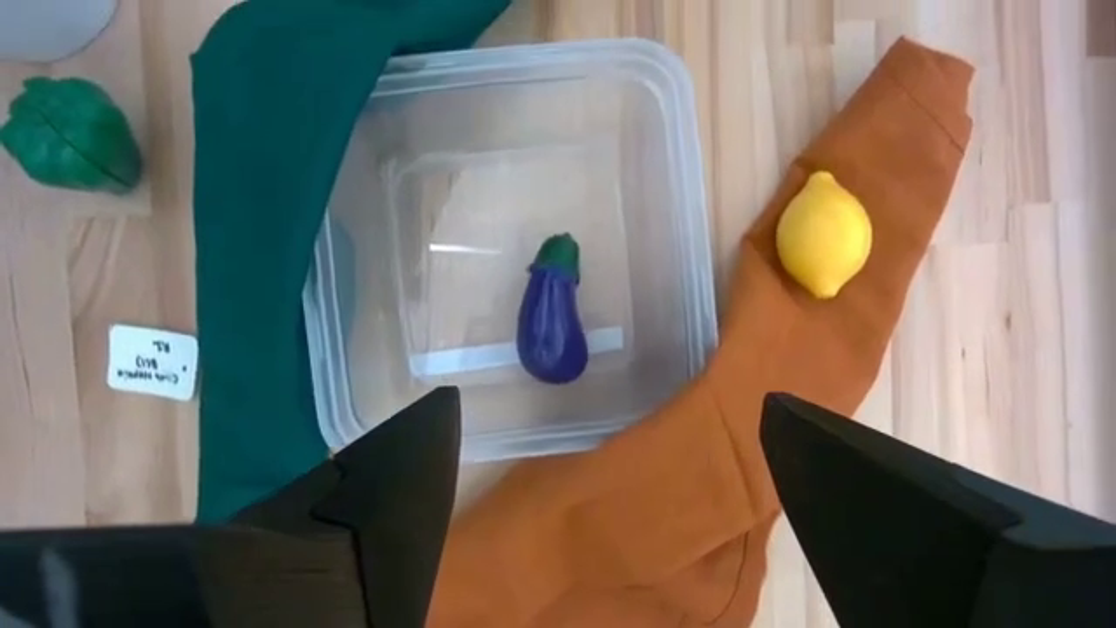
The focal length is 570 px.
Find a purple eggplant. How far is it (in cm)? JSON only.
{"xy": [555, 323], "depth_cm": 27.3}
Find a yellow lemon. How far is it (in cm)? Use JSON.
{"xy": [823, 236], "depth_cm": 27.3}
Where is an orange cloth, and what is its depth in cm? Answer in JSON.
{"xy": [698, 489], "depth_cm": 24.6}
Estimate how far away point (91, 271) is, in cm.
29.9
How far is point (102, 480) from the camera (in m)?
0.303
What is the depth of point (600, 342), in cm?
30.4
